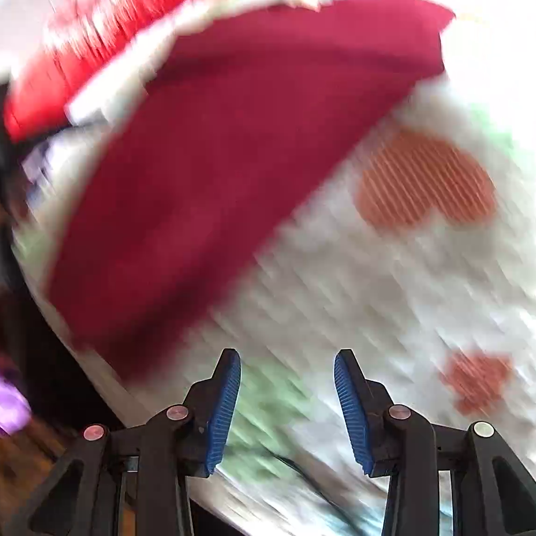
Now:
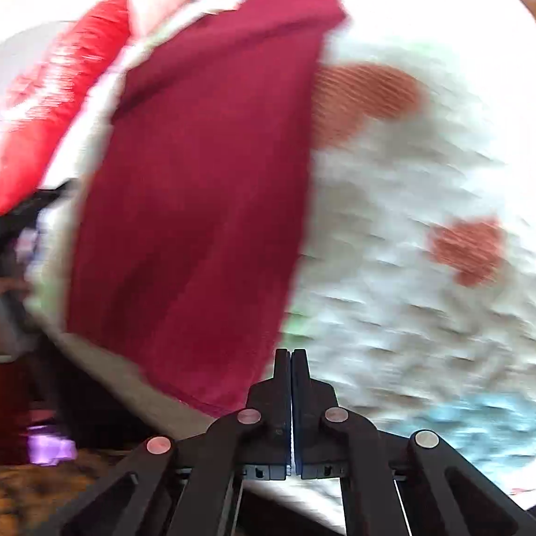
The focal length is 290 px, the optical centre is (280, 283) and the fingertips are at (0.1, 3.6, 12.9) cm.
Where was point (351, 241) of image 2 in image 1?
[376, 341]
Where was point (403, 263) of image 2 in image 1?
[417, 377]
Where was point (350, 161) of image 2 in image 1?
[402, 255]
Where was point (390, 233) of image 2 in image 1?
[414, 345]
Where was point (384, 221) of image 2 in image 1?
[413, 331]
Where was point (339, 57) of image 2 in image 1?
[422, 120]
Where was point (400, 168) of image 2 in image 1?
[446, 281]
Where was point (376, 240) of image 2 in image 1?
[400, 348]
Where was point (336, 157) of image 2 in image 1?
[389, 244]
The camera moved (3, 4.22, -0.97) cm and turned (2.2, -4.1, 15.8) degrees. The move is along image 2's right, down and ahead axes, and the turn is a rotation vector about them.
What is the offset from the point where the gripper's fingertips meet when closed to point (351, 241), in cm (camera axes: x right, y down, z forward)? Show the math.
Match in image 1: (376, 341)
Lens distortion: small
With the camera's turn undone = (376, 341) rotated by (-2.2, 4.1, -15.8) degrees = (414, 322)
Shift in y = 322 - 241 = 81 px
Pixels from centre = 322 - 283 = 39 px
Depth = (focal length · move down - pixels from centre · move ahead) / shift = (290 · 4.22 - 39 · (-0.97)) / 81 = (1223.8 - (-37.83)) / 81 = 1261.63 / 81 = 15.6 cm
Right of the camera = (x - centre x) · depth / focal length = (351 - 280) · 15.6 / 290 = 3.8 cm
Down from the camera = (y - centre y) · depth / focal length = (241 - 283) · 15.6 / 290 = -2.3 cm
Offset = (right, down, depth) - fingertips = (3.8, -2.3, 15.6) - (0.1, 3.6, 12.9) = (3.7, -5.9, 2.7) cm
If I closed now, would that point be between the fingertips? no
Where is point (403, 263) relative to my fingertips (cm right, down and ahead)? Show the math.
Match in image 1: (417, 377)
Lens distortion: too large to triangulate
Depth ≈ 13.8 cm
Right of the camera ≈ 6.3 cm
Down from the camera ≈ -1.0 cm
Offset = (right, down, depth) - fingertips = (6.3, -1.0, 13.8) - (0.1, 3.6, 12.9) = (6.2, -4.6, 0.9) cm
If I closed now, would that point be between the fingertips? no
